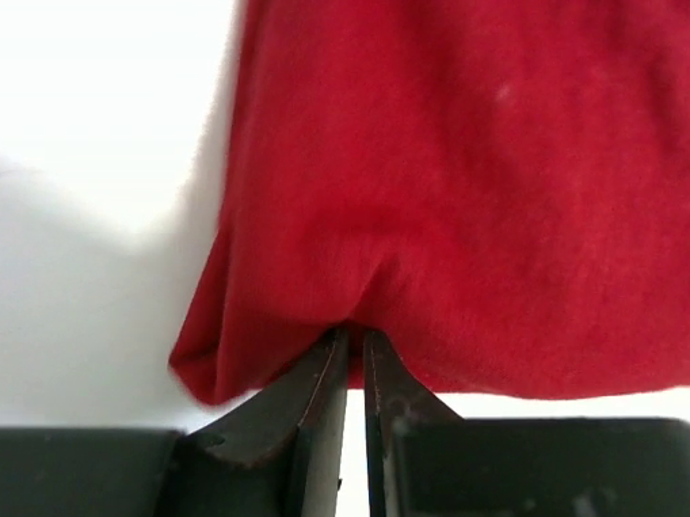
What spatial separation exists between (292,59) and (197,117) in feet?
0.096

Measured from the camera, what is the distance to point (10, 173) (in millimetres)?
109

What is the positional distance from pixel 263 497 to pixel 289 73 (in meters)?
0.104

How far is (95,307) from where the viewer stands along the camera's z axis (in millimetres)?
121

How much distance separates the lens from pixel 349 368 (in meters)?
0.147

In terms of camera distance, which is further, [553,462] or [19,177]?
[19,177]

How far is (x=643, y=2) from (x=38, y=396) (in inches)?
7.99

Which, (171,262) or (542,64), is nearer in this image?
(171,262)

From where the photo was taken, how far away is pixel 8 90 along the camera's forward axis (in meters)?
0.106

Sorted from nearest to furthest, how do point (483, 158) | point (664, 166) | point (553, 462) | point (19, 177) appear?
point (553, 462) < point (19, 177) < point (483, 158) < point (664, 166)

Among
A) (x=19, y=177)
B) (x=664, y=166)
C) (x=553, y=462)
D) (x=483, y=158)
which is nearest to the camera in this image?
(x=553, y=462)

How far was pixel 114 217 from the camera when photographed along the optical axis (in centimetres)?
11.9

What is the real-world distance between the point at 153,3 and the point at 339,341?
3.38 inches

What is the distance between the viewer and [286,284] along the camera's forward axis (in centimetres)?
13.9

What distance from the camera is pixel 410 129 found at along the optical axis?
150mm

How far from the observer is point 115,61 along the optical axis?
11.2 cm

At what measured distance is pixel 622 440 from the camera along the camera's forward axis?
0.032m

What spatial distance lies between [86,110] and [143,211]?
2.3 centimetres

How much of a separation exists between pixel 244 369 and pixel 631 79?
153mm

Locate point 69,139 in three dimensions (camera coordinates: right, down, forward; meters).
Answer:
(-0.057, -0.025, 0.112)

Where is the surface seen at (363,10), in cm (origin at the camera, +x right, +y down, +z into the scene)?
(0.5, -6.3, 13.6)

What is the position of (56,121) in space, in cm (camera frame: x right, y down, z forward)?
(-5.9, -2.8, 11.0)

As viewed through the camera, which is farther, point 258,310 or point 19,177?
point 258,310
